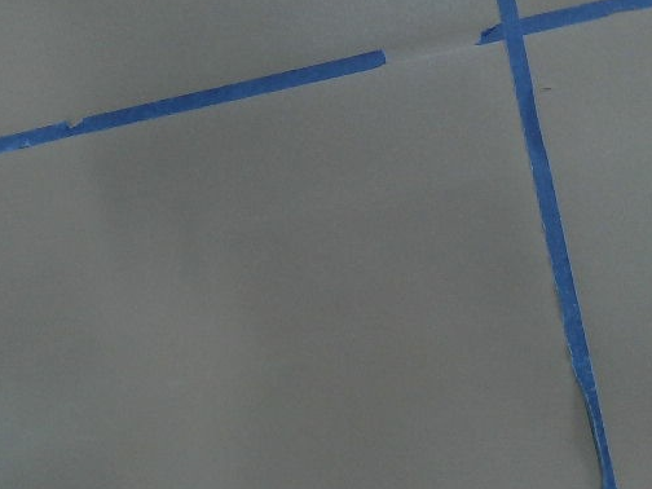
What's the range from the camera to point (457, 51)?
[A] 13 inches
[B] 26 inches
[A] 13 inches
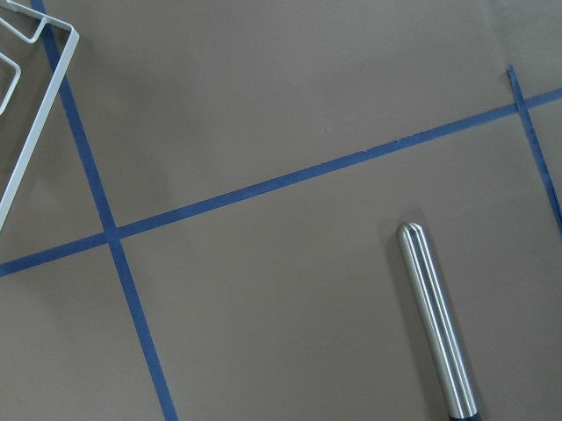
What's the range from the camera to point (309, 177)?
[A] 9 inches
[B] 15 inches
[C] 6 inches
[B] 15 inches
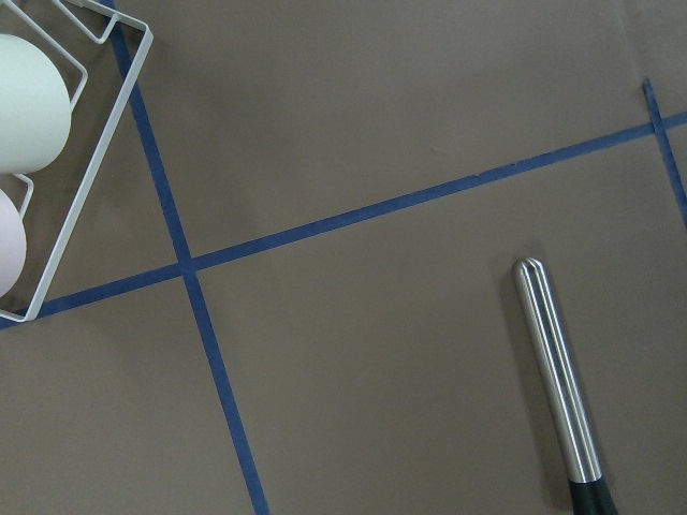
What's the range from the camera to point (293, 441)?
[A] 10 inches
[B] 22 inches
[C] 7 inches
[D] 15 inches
[D] 15 inches
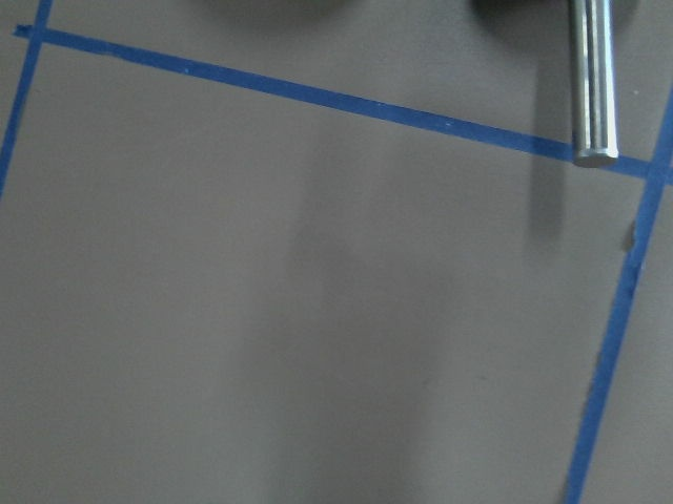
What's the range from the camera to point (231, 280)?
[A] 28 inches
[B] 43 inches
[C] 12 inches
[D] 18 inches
[C] 12 inches
